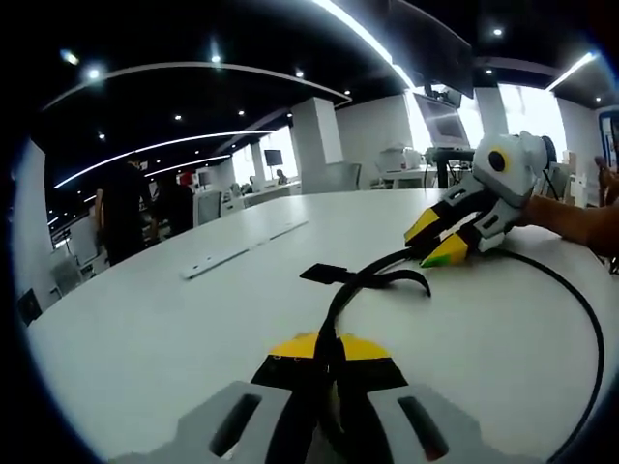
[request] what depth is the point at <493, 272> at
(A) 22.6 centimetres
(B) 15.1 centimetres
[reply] B
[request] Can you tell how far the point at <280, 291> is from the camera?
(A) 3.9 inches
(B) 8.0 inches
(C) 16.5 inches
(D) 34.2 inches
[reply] B
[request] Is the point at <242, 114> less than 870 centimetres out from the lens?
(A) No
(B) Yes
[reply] B
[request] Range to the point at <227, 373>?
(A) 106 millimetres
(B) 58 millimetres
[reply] A
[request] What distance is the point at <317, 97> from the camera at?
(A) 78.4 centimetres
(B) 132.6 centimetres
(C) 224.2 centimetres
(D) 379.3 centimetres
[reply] D
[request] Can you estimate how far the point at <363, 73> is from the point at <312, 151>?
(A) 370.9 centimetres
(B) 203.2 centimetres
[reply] B
